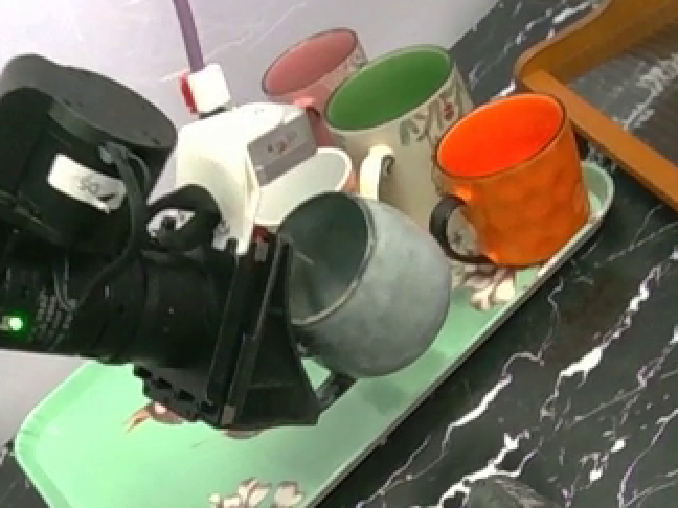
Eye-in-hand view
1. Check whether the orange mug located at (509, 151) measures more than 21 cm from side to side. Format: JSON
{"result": false}
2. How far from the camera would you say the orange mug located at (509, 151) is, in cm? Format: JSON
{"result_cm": 59.8}
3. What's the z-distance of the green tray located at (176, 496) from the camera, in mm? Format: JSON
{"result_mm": 644}
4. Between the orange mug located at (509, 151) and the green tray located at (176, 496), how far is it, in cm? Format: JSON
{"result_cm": 32.6}
